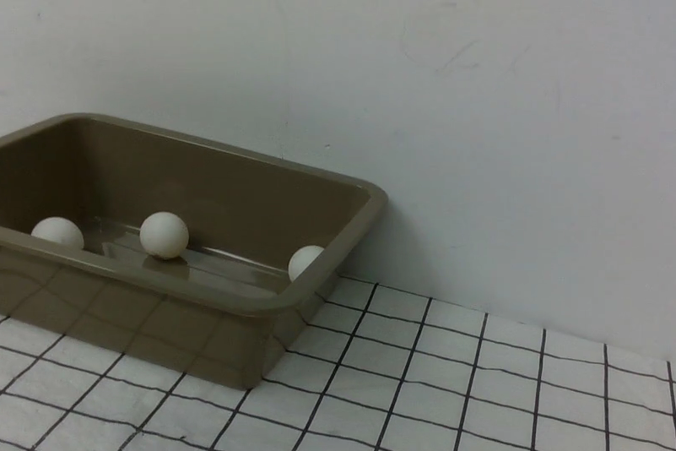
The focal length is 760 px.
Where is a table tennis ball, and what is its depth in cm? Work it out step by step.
Location: (162, 233)
Edge pixels: (139, 235), (188, 235)
Span in pixels = 188 − 139 = 49 px
Actual span ≈ 4.0 cm
Depth = focal length × actual span ÷ span in pixels = 760 × 4.0 ÷ 49 = 62.0 cm
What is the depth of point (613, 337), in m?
0.620
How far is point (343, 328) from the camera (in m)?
0.603
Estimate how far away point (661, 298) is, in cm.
59.2
